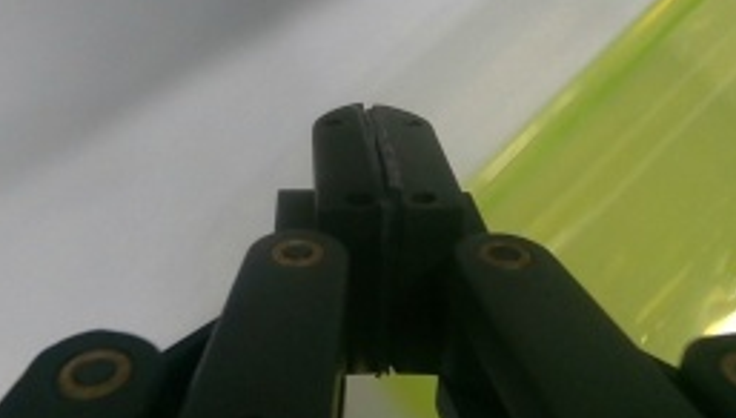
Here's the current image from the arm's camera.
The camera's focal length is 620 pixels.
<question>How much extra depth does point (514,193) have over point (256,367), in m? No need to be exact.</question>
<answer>0.12</answer>
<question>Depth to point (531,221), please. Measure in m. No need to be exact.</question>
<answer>0.19</answer>
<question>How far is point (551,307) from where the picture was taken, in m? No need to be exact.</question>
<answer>0.07</answer>
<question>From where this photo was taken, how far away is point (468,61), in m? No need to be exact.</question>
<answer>0.19</answer>
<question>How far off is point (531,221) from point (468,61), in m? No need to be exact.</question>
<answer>0.05</answer>
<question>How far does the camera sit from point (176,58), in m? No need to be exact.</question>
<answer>0.17</answer>
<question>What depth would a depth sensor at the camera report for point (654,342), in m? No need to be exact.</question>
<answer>0.19</answer>
